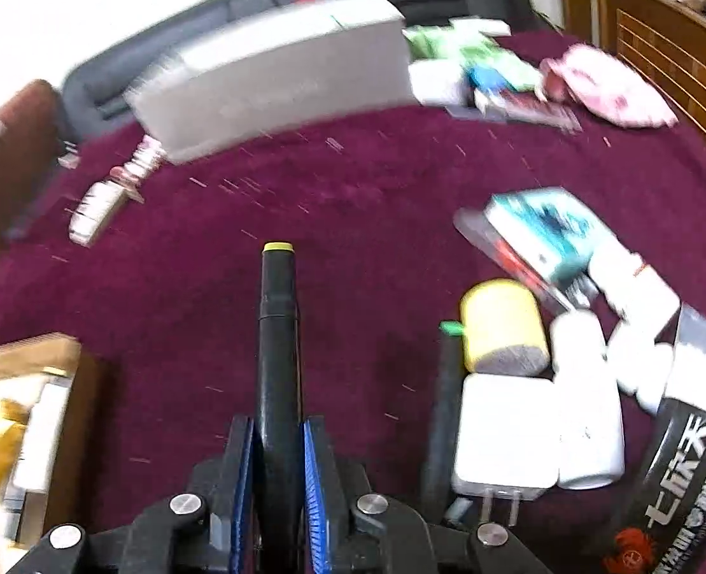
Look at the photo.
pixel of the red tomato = can't see any red tomato
closest between the point at 391,38 and the point at 74,139 = the point at 391,38
camera-nearest of the point at 278,474 and the point at 123,240 = the point at 278,474
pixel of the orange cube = not found
pixel of the black yellow-capped marker pen = 275,358
